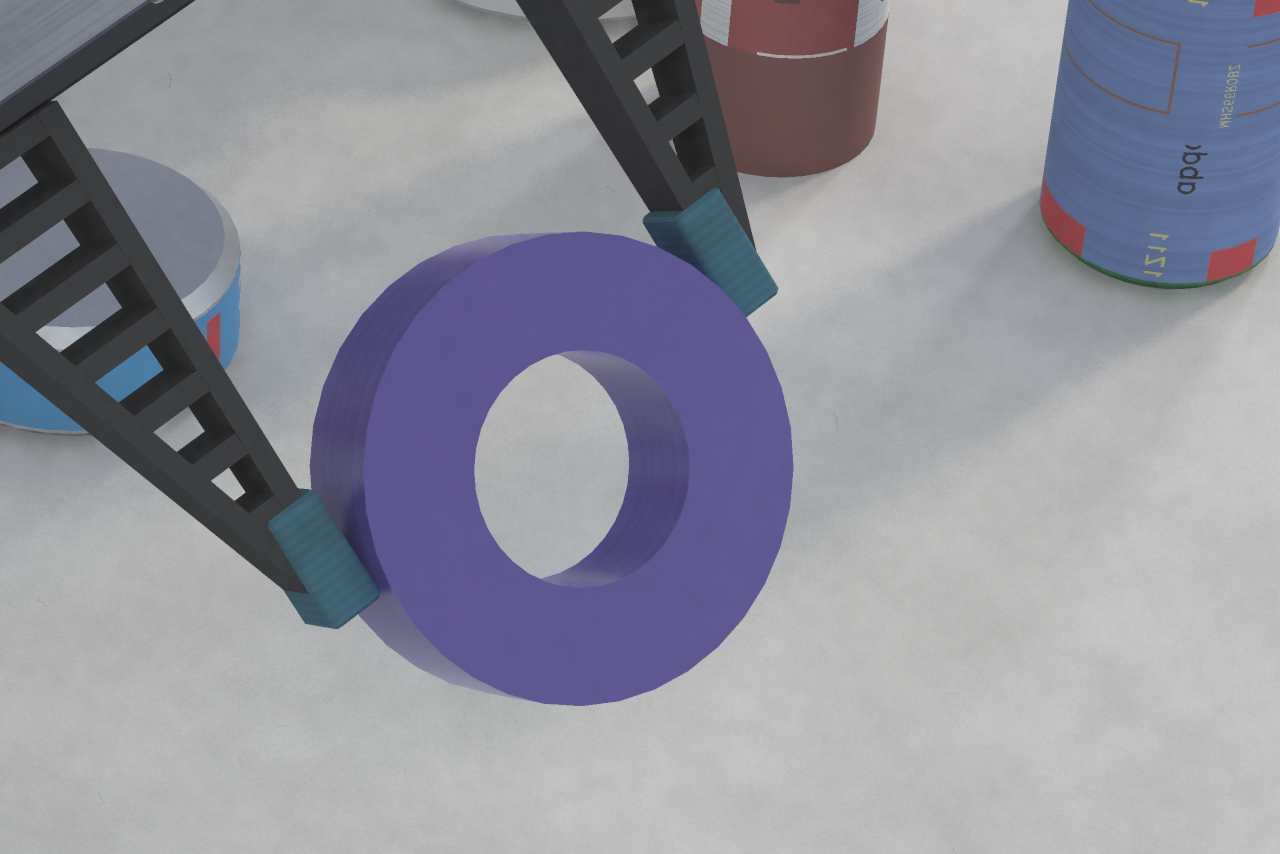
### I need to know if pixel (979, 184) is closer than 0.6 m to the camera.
No.

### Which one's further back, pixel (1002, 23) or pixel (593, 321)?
Pixel (1002, 23).

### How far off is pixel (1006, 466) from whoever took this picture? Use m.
1.20 m.

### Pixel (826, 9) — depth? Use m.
1.26 m.

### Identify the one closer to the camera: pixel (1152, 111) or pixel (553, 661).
Pixel (553, 661).

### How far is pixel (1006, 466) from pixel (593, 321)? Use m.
0.58 m.

